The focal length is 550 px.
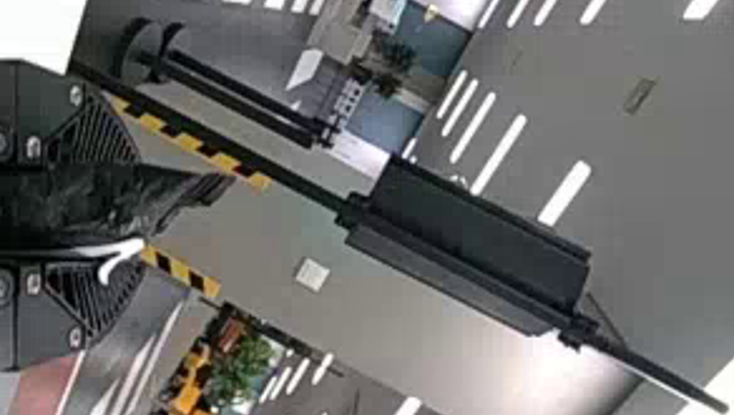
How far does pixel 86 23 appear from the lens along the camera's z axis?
1.69 metres

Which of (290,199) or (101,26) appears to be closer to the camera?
(101,26)

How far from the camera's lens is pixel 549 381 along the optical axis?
2.43 m

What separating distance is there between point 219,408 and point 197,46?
5.93 meters

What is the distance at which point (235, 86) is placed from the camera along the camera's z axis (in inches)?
98.22

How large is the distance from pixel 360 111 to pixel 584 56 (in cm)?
462.2

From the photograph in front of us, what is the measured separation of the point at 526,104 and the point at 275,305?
434.0 cm

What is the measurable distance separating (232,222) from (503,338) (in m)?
1.27

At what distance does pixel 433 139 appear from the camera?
840.5 cm

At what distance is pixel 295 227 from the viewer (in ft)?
7.67

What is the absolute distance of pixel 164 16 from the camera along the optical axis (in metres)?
2.21

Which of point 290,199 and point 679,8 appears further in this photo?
point 679,8

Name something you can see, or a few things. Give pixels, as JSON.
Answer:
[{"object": "black packet", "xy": [31, 204]}]

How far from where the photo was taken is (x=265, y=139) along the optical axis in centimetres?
247.9

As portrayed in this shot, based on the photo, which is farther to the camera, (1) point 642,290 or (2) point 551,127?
(2) point 551,127

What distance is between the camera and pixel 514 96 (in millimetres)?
6449

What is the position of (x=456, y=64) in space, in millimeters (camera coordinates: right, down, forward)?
(1450, -2376, 9223)

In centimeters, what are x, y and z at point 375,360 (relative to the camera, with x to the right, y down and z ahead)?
(3.4, 69.6, 247.2)
